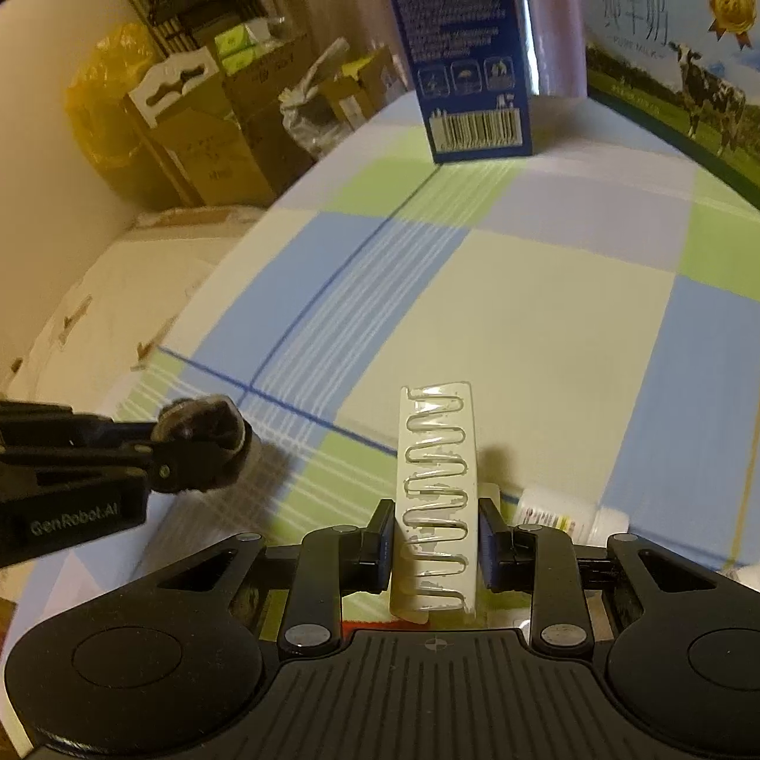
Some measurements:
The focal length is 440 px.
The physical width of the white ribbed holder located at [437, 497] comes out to 2.5 centimeters.
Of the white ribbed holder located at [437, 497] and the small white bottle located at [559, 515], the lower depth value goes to the white ribbed holder.
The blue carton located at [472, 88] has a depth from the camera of 28.8 centimeters.
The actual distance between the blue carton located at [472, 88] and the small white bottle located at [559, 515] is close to 32.5 centimeters.
